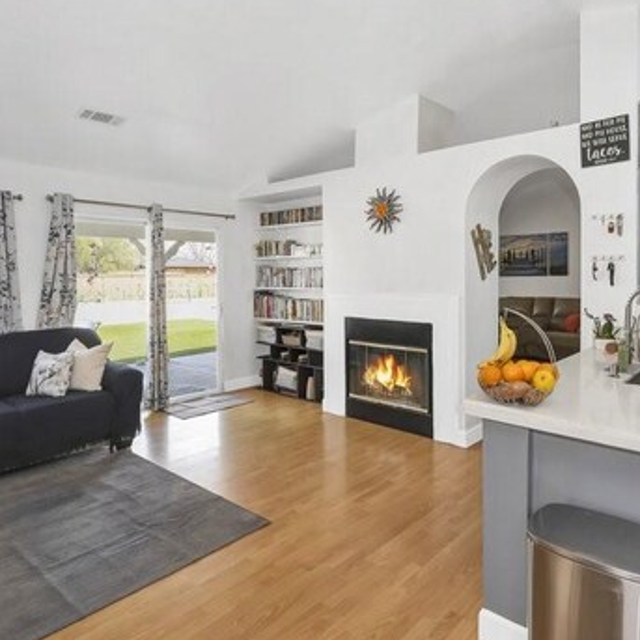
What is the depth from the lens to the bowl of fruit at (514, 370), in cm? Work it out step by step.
Edges: (532, 318), (495, 401)
Actual size across the view ≈ 31.5 cm
Apparent size = √((532 - 495)² + (401 - 318)²) = 91 px
Focal length ≈ 510 px
Distance = focal length · actual size / apparent size = 510 · 31.5 / 91 = 176.5 cm
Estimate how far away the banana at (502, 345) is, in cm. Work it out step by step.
Edges: (503, 318), (482, 366)
Actual size across the view ≈ 20.3 cm
Apparent size = √((503 - 482)² + (366 - 318)²) = 52 px
Distance = focal length · actual size / apparent size = 510 · 20.3 / 52 = 199.1 cm
